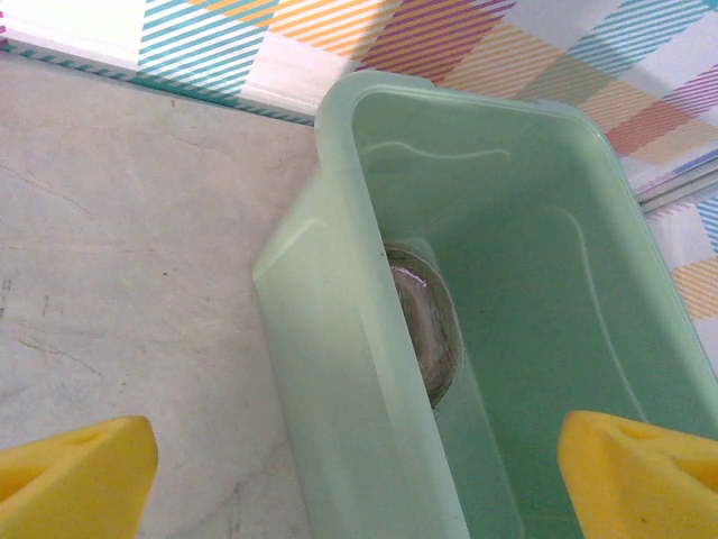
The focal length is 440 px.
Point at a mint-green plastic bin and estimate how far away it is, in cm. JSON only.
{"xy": [509, 193], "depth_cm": 37.2}
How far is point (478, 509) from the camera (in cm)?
39.2
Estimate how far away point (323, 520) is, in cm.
29.8
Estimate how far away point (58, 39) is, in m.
0.33
